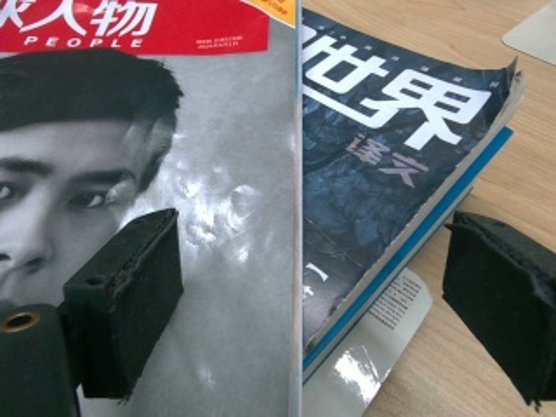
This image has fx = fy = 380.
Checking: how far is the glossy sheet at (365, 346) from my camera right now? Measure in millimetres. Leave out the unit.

135

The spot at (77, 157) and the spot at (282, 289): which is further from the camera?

spot at (77, 157)

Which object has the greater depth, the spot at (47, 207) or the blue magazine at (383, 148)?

blue magazine at (383, 148)

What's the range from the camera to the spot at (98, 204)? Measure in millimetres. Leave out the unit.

112

